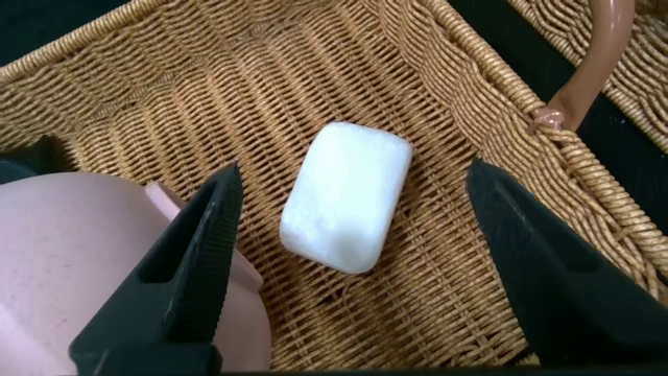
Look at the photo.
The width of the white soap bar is 2.2 inches.
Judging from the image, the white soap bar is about 3.2 inches long.
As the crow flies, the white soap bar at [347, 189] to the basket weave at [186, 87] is 6.6 inches.
